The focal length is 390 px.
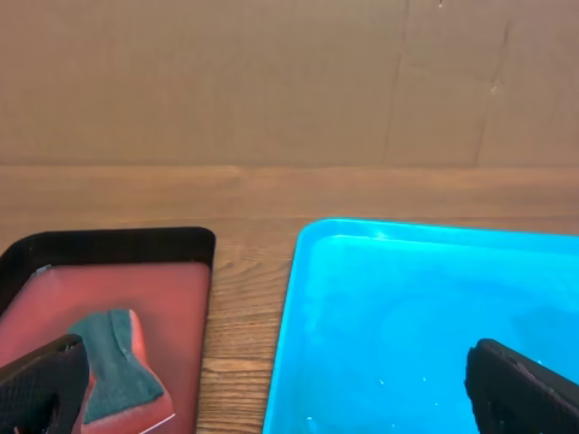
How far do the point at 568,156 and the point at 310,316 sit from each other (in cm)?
54.2

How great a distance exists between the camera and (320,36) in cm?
52.9

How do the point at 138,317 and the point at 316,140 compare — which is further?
the point at 316,140

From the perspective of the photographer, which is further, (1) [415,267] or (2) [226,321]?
(1) [415,267]

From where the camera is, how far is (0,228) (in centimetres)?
44.2

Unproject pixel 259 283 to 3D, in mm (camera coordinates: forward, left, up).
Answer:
(367, 28, -63)

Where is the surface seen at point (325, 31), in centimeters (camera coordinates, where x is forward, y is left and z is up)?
(52.6, -4.7, 24.8)

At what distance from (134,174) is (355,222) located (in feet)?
1.12

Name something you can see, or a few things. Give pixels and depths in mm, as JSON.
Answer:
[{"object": "plain tan cardboard wall", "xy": [252, 83], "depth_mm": 556}]

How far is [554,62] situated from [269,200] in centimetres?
44.4

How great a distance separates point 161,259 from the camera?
1.259ft

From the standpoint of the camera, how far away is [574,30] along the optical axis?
0.54 metres

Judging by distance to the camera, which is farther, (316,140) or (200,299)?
(316,140)

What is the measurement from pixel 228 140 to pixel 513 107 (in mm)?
425

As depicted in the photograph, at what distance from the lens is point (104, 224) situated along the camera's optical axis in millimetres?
453

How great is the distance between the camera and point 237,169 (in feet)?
1.96

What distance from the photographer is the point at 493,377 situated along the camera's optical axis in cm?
8.6

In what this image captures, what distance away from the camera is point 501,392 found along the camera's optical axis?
0.08m
